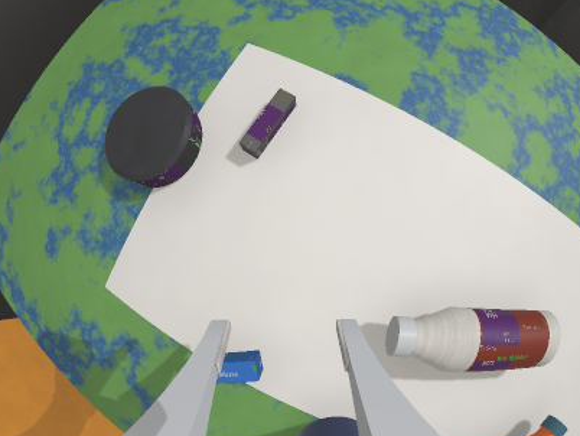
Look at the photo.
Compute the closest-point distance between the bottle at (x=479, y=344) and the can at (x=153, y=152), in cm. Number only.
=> 19.9
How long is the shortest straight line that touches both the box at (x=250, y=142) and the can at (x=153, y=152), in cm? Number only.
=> 3.7
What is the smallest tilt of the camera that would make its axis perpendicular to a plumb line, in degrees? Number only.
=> 83
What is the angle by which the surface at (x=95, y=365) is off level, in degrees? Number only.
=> 0
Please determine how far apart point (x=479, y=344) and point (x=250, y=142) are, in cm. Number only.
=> 22.7
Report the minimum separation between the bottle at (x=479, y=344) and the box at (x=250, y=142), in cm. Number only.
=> 16.1
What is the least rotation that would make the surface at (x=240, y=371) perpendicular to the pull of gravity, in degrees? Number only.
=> 0
